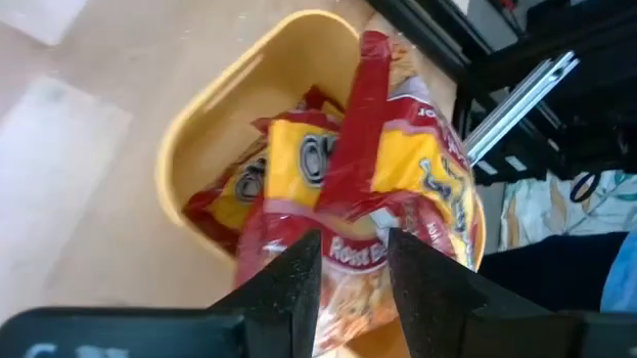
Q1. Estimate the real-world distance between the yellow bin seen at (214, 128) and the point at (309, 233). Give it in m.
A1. around 0.140 meters

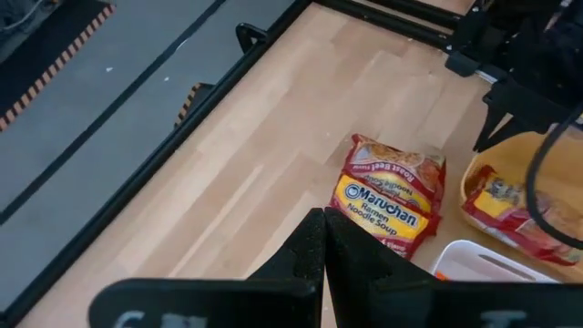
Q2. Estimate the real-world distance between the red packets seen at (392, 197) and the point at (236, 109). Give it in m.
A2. around 0.331 meters

